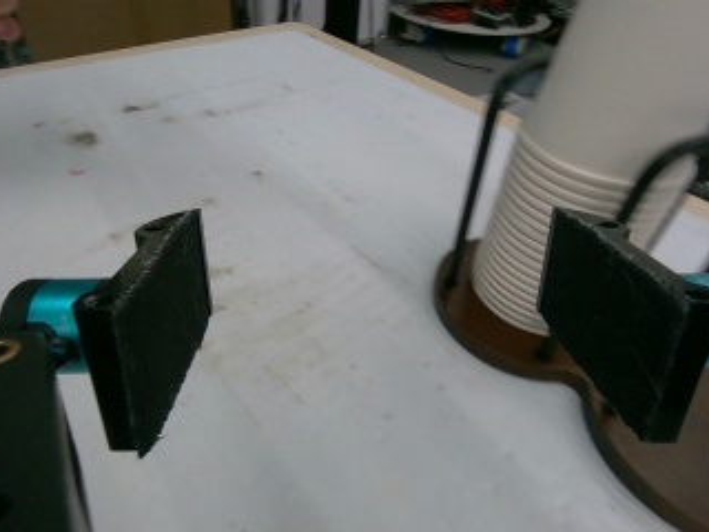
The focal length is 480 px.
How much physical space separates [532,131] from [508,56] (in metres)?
3.10

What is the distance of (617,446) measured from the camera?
211mm

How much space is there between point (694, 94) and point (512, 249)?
0.09 meters

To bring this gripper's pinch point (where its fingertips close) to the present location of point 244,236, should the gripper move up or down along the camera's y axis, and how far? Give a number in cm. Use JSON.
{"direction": "up", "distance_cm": 2.8}

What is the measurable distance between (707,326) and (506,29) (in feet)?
10.68

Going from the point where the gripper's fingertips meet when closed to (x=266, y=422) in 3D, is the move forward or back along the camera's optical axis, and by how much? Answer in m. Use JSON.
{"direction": "forward", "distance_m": 0.104}

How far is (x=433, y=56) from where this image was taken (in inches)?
109.10

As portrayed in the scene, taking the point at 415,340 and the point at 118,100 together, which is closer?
the point at 415,340

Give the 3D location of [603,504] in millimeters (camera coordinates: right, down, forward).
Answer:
(103, 99, 202)

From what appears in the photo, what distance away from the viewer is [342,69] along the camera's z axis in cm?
56.0

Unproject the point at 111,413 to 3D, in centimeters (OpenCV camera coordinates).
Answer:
(-3.9, 2.3, 7.5)

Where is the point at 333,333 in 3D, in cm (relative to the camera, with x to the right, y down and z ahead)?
(-1.2, 3.6, 25.9)

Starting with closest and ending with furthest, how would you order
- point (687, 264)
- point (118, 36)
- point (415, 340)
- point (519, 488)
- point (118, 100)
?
point (519, 488)
point (415, 340)
point (687, 264)
point (118, 100)
point (118, 36)

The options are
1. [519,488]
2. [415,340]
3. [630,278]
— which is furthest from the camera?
[415,340]

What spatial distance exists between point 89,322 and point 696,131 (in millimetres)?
216

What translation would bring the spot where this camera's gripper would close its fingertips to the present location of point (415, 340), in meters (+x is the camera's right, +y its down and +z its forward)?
(0.028, 0.031, 0.147)

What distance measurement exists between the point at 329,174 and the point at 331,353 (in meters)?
0.18

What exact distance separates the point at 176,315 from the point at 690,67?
0.19m

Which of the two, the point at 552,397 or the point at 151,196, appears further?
the point at 151,196

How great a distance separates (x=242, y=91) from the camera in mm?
489

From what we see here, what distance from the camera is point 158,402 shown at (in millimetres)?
84

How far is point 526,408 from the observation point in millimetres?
234

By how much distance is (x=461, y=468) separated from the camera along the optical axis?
20.9cm

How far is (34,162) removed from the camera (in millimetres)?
361

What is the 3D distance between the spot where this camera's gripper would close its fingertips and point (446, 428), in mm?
134

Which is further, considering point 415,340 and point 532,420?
point 415,340

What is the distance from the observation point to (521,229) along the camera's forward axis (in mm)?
229
